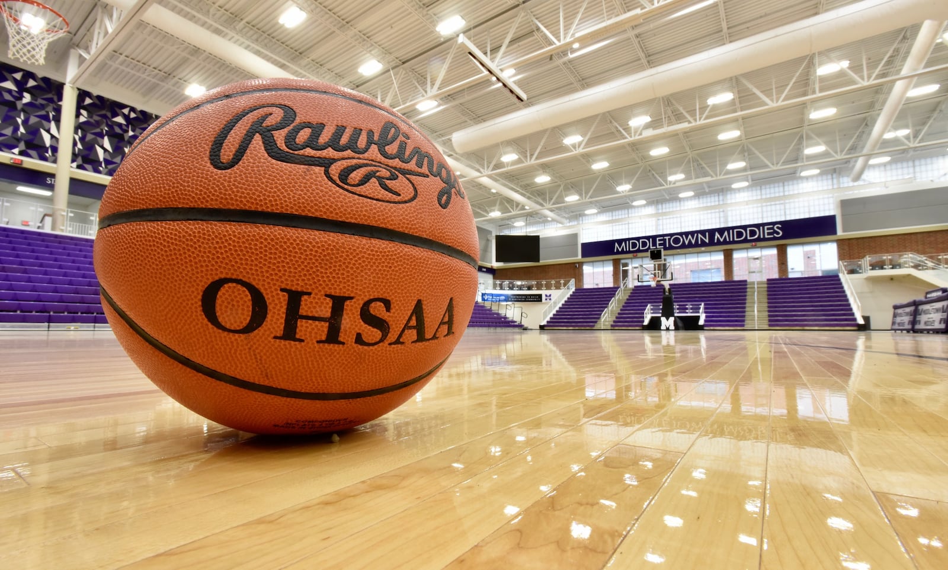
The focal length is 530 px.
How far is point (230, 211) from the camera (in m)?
0.327
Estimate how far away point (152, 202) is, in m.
0.330
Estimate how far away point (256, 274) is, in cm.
32.5
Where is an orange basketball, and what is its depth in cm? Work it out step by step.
Location: (285, 255)
Opposite edges: (101, 224), (476, 290)
Size in the image = sqrt((476 - 101)^2 + (290 - 224)^2) = 381 px
True size ≈ 24.0 cm
Depth = focal length * true size / size in the image = 530 * 24.0 / 381 = 33.4 cm
